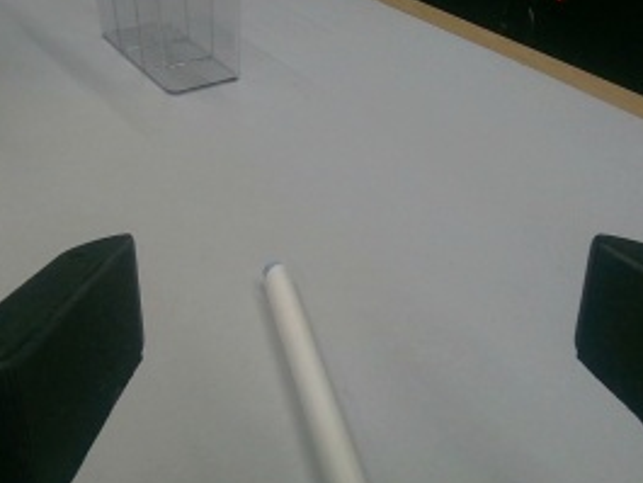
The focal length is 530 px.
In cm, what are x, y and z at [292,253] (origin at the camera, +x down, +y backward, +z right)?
(0.6, -26.2, -1.5)

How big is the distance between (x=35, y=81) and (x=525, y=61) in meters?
0.441

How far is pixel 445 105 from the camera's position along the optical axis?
40.2cm

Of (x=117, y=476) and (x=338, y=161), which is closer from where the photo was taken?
(x=117, y=476)

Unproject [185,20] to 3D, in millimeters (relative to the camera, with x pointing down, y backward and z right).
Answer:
(-149, -347, -91)

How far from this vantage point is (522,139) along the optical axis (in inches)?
14.81

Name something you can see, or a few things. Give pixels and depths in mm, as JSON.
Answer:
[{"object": "stick", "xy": [319, 391], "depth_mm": 197}]

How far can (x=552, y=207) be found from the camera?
0.319m

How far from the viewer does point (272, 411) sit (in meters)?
0.198

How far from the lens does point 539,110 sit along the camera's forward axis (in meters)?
0.413

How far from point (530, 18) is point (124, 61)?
6.210ft

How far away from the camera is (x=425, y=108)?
1.299 ft

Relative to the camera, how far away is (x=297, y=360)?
0.680 feet

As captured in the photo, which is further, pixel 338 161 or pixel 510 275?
pixel 338 161

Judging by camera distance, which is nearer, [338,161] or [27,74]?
[338,161]

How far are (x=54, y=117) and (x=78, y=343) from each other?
1.006 feet

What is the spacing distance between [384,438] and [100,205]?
0.182 m

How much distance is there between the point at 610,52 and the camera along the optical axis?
1835 millimetres
